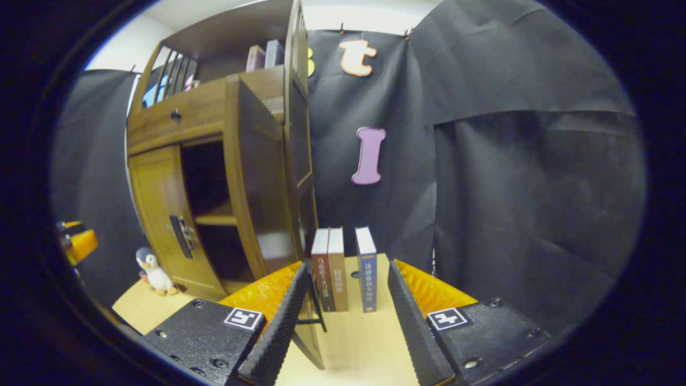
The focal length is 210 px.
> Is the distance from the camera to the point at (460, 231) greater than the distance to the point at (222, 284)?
yes
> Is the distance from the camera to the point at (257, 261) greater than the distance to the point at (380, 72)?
no
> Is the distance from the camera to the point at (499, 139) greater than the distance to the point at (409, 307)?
yes
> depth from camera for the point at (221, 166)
around 645 mm
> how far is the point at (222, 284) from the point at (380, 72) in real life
around 1264 mm
